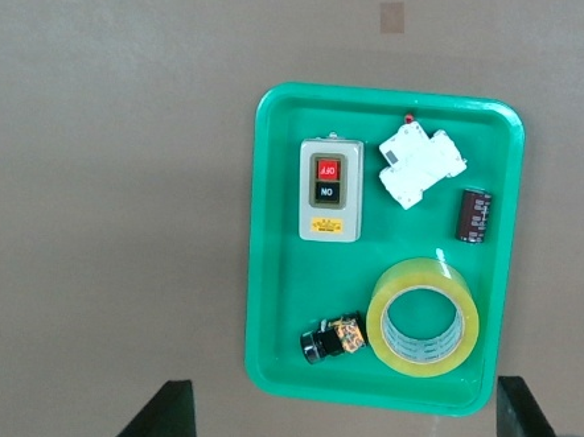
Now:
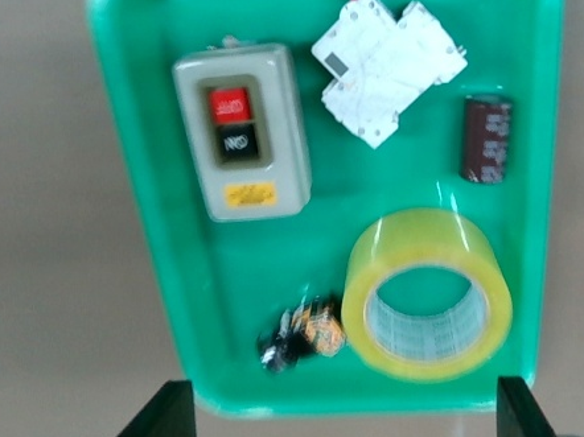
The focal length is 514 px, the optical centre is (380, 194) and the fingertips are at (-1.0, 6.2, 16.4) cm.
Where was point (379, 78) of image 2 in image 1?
[415, 168]
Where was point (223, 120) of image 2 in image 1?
[322, 178]
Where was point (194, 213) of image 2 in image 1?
[281, 240]
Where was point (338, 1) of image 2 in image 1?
[398, 123]
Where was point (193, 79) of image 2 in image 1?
[309, 152]
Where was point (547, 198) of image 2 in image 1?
[508, 258]
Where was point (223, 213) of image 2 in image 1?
[308, 234]
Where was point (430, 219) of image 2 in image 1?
[432, 262]
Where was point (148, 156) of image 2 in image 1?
[266, 195]
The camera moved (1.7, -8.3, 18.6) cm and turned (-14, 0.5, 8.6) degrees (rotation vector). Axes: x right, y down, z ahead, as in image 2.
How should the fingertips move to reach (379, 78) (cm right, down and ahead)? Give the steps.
Same point in image 1: (415, 168)
Lens distortion: small
Corrected for the turn = (415, 168) rotated by (14, -0.5, -8.6) degrees = (398, 33)
Shift in y = 33 - 78 = -45 px
Pixels from centre = 33 - 194 = -161 px
Depth = (focal length × move down - pixels from centre × move ahead) / shift = (514 × (-8.3) - (-161) × 18.6) / (-45) = (-4266.2 - (-2994.6)) / (-45) = -1271.6 / (-45) = 28.3 cm
Right of the camera = (x - centre x) × depth / focal length = (379 - 380) × 28.3 / 514 = -0.1 cm
Down from the camera = (y - centre y) × depth / focal length = (78 - 194) × 28.3 / 514 = -6.4 cm
From the fingertips = (right, down, depth) - fingertips = (-0.1, -6.4, 28.3) - (-1.0, 6.2, 16.4) = (0.9, -12.6, 11.9) cm
Is that point where the fingertips would close? no
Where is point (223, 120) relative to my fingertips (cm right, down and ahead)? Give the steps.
Same point in image 1: (322, 178)
Lens distortion: small
Corrected for the turn = (322, 178) rotated by (14, -0.5, -8.6) degrees = (304, 59)
Shift in x = 304 - 223 = 81 px
Pixels from centre = 304 - 380 = -76 px
Depth = (focal length × move right - pixels from centre × move ahead) / shift = (514 × 1.7 - (-76) × 18.6) / 81 = (873.8 - (-1413.6)) / 81 = 2287.4 / 81 = 28.2 cm
Right of the camera = (x - centre x) × depth / focal length = (223 - 380) × 28.2 / 514 = -8.6 cm
Down from the camera = (y - centre y) × depth / focal length = (120 - 194) × 28.2 / 514 = -4.1 cm
From the fingertips = (right, down, depth) - fingertips = (-8.6, -4.1, 28.2) - (-1.0, 6.2, 16.4) = (-7.6, -10.3, 11.8) cm
Is that point where the fingertips would close? no
